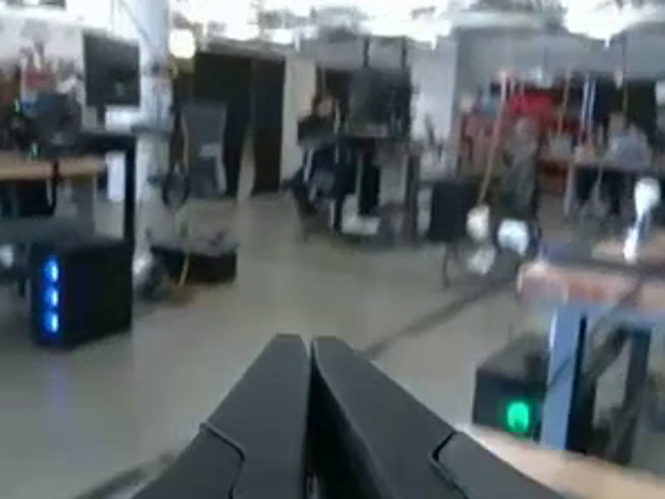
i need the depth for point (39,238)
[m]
2.89 meters
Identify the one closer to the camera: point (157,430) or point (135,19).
point (157,430)
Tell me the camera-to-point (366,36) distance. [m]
4.80 meters
